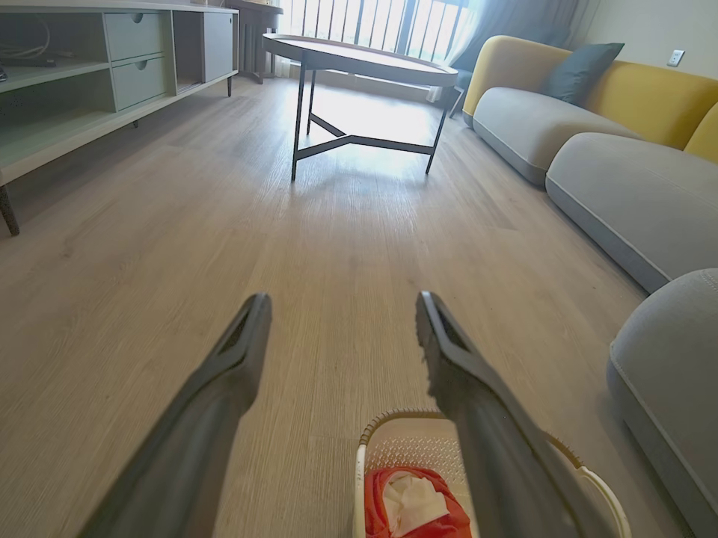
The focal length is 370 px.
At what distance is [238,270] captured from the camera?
3.054 ft

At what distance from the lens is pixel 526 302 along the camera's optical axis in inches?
39.97

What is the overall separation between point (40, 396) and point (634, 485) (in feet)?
3.328

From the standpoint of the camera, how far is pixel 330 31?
3.174 m

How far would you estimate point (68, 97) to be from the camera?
3.778 ft

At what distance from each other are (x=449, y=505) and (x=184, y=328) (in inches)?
22.86

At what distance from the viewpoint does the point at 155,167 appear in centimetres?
133.4

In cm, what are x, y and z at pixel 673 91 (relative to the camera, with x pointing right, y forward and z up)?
(147.6, 164.5, 83.4)

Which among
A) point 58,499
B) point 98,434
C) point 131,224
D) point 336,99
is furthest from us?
point 336,99

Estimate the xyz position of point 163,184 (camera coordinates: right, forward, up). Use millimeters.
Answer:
(-680, 1239, 295)

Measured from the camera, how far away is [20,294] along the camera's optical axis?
29.38 inches

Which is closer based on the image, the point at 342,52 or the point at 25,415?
the point at 25,415

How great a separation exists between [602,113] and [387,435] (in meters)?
2.368

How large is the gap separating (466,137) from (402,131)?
1.628 ft

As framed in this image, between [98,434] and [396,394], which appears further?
[396,394]

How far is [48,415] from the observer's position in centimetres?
56.3

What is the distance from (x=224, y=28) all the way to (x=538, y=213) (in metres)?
1.863

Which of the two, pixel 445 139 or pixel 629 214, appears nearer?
pixel 629 214

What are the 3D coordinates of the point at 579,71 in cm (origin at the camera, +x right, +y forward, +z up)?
(135.8, 218.9, 122.4)

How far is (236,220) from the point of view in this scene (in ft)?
3.686

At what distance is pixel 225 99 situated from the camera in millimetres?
2281

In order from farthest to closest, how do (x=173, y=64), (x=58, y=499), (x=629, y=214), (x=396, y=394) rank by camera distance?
(x=173, y=64), (x=629, y=214), (x=396, y=394), (x=58, y=499)

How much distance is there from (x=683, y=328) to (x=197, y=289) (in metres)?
0.937
